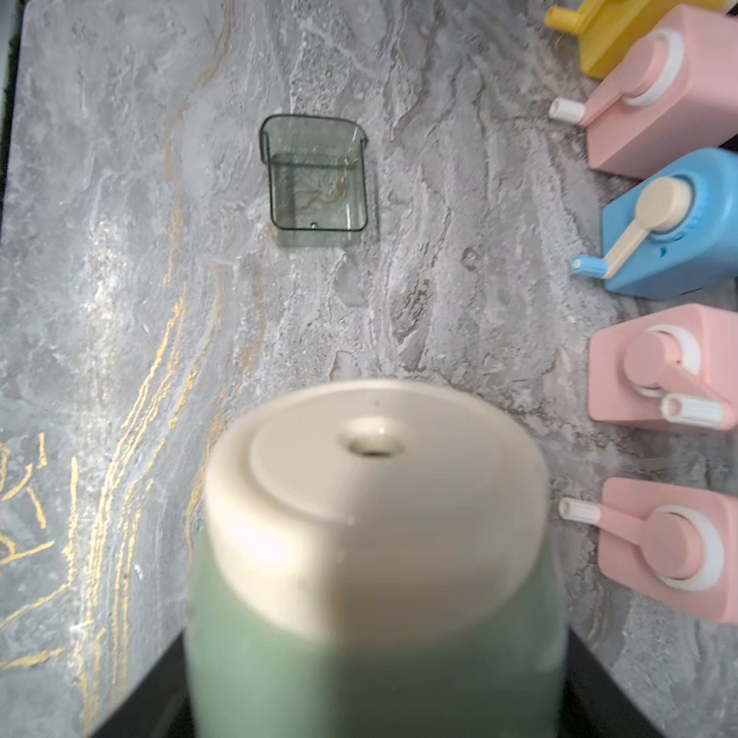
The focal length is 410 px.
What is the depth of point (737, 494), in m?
0.287
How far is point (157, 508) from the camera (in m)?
0.196
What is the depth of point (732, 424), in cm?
19.2
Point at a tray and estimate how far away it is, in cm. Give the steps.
Pixel: (317, 182)
Endpoints: (312, 115), (315, 244)
Apparent span = sqrt((315 - 312)^2 + (244 - 115)^2) = 129 px
Actual span ≈ 7.2 cm
Depth = focal length * actual span / apparent span = 410 * 7.2 / 129 = 22.9 cm
